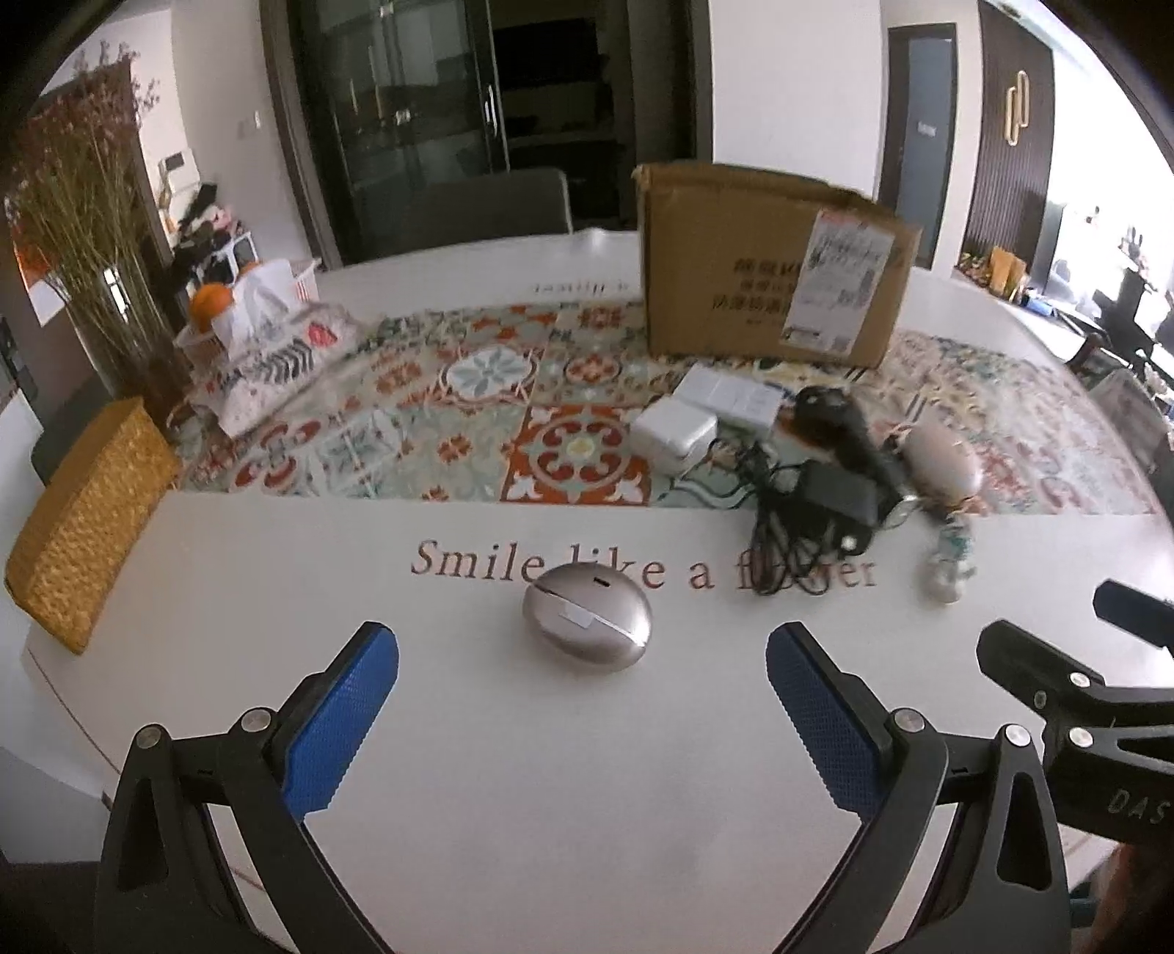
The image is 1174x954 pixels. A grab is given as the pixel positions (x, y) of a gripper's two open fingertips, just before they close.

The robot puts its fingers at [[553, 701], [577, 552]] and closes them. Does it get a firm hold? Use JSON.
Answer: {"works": true}

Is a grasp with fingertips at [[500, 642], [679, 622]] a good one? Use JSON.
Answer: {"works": true}

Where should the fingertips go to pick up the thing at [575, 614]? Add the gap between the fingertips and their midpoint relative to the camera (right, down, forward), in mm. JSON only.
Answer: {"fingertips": [[509, 635], [668, 611]], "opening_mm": 80, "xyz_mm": [4, 62, 218]}

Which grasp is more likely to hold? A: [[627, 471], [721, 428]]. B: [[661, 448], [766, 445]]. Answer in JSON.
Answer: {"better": "A", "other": "finger_hits_object"}

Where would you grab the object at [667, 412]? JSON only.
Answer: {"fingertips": [[618, 451], [726, 444]]}

